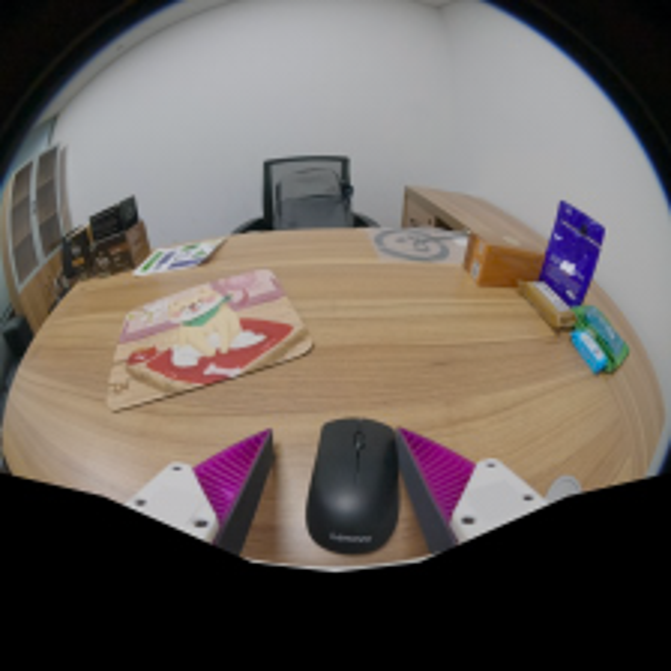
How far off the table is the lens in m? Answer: approximately 0.198 m
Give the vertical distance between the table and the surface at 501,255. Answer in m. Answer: approximately 0.060 m
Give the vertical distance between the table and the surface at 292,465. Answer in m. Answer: approximately 0.000 m
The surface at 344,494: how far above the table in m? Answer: approximately 0.048 m
